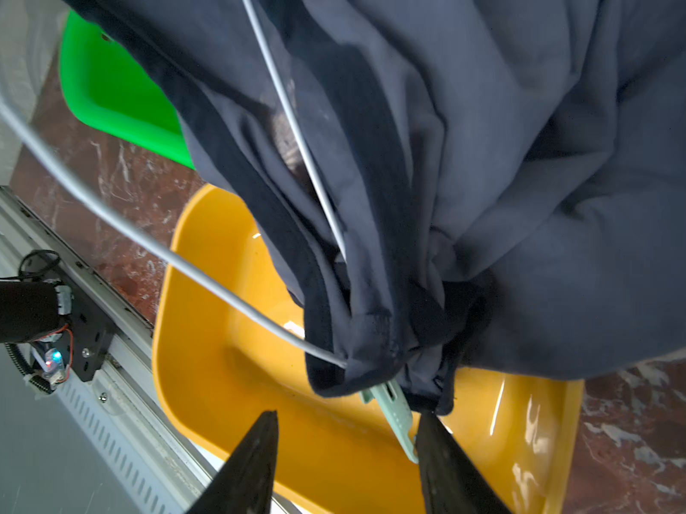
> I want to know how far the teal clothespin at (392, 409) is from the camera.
14.8 centimeters
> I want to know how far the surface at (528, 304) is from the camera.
12.6 centimeters
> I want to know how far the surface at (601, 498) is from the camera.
15.6 centimeters
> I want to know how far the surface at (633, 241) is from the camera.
12.1 centimeters
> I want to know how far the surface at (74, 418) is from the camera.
33.4 centimeters
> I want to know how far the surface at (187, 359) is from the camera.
22.2 centimeters
